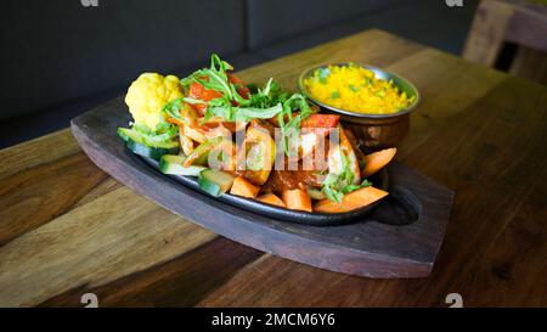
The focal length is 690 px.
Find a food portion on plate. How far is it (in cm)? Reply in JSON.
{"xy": [249, 140], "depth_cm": 57.1}
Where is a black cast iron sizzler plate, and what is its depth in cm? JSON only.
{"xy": [285, 212], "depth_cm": 55.5}
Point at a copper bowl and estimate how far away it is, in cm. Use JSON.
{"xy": [372, 123], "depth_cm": 66.3}
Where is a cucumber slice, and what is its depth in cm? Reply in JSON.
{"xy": [144, 147], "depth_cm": 58.7}
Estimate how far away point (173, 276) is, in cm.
54.1
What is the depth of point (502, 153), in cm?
74.7
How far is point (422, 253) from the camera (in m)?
0.55
